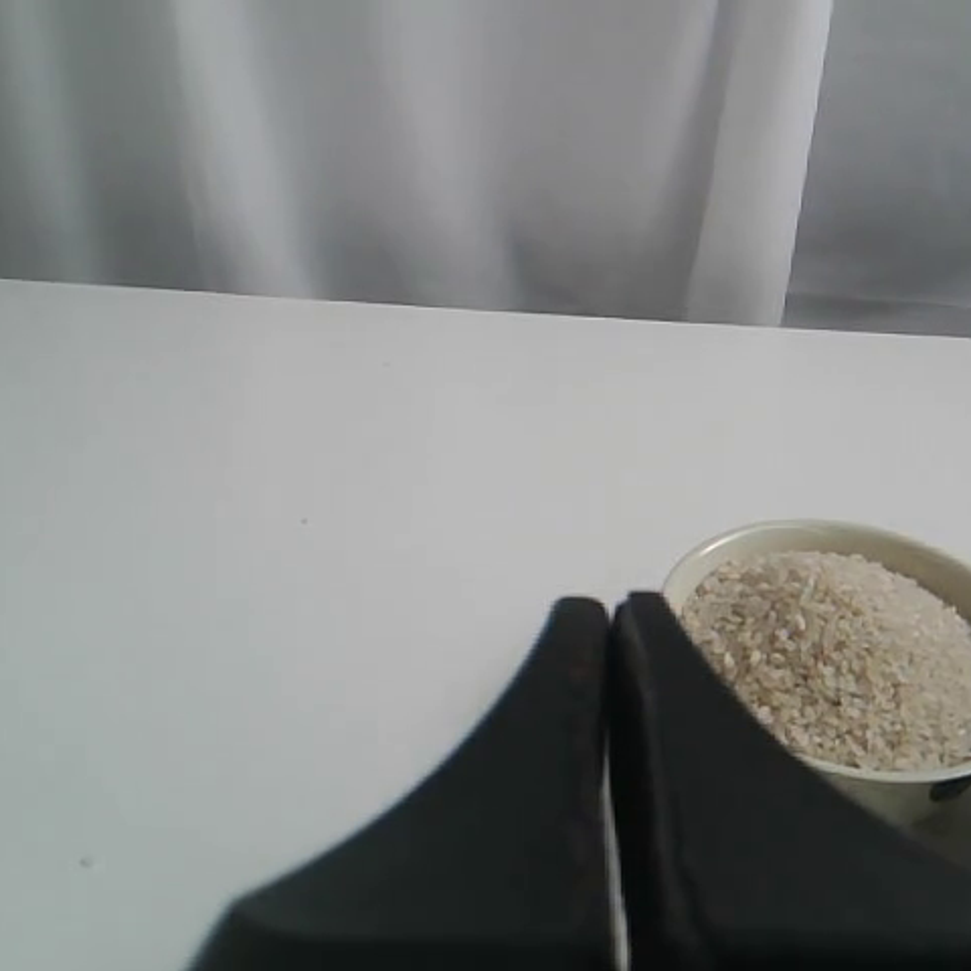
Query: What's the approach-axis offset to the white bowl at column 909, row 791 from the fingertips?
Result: Approx. 4.8 inches.
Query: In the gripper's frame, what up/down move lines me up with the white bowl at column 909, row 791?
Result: Shift 4.5 inches down.
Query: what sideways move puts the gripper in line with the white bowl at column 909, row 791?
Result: Around 3.3 inches right.
